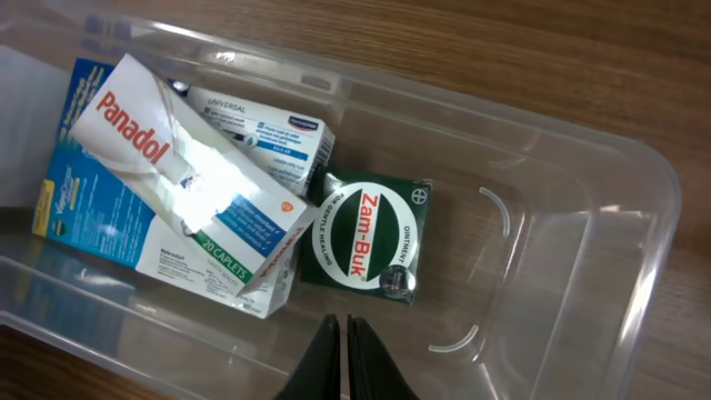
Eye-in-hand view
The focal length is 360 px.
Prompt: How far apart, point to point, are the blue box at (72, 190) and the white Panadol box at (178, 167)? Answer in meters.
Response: 0.100

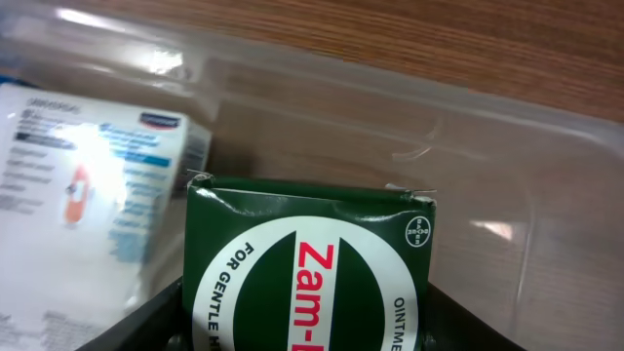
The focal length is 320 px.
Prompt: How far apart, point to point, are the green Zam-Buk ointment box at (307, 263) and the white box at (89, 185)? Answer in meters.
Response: 0.100

